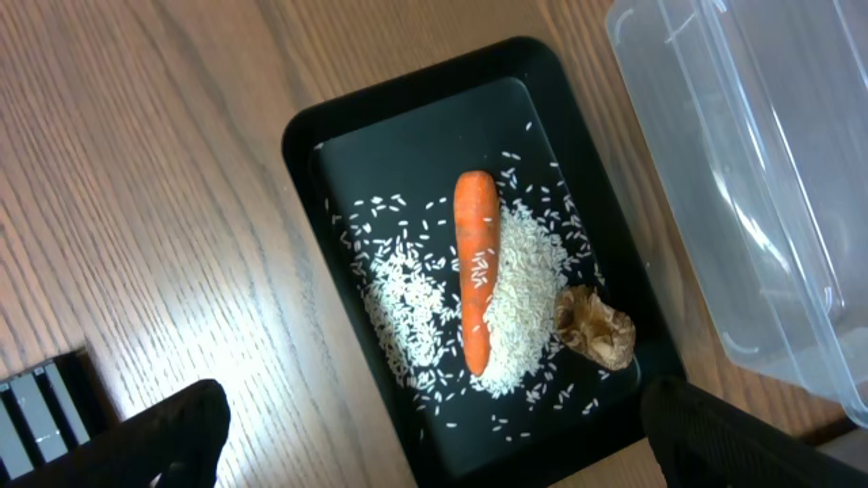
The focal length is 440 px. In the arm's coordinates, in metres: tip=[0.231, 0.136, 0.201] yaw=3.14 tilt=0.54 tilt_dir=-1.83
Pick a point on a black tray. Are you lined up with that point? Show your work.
Black tray: at (384, 143)
Where the gripper would land: (389, 312)
Offset right in the image ≈ -0.005 m
Offset up in the image ≈ 0.118 m
Image right, in the arm's axes = (cos(yaw), sin(yaw)) = (cos(3.14), sin(3.14)) = (-1.000, 0.002)
Image up, in the arm's axes = (-sin(yaw), cos(yaw)) = (-0.002, -1.000)
Move = offset right × image right + offset up × image up = -0.005 × (-1.000, 0.002) + 0.118 × (-0.002, -1.000) = (0.005, -0.118) m
New position = tip + move = (0.231, 0.136) + (0.005, -0.118) = (0.236, 0.018) m
Length of the move = √(0.005² + (-0.118)²) = 0.118 m
Lined up (within 0.02 m)? 0.118 ≥ 0.02, so no
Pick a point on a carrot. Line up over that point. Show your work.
Carrot: at (478, 202)
Where the gripper would land: (389, 312)
Offset right in the image ≈ 0.056 m
Offset up in the image ≈ 0.074 m
Image right, in the arm's axes = (cos(yaw), sin(yaw)) = (cos(3.14), sin(3.14)) = (-1.000, 0.002)
Image up, in the arm's axes = (-sin(yaw), cos(yaw)) = (-0.002, -1.000)
Move = offset right × image right + offset up × image up = 0.056 × (-1.000, 0.002) + 0.074 × (-0.002, -1.000) = (-0.056, -0.074) m
New position = tip + move = (0.231, 0.136) + (-0.056, -0.074) = (0.175, 0.062) m
Length of the move = √((-0.056)² + (-0.074)²) = 0.093 m
Already lined up (within 0.02 m)? 0.093 ≥ 0.02, so no
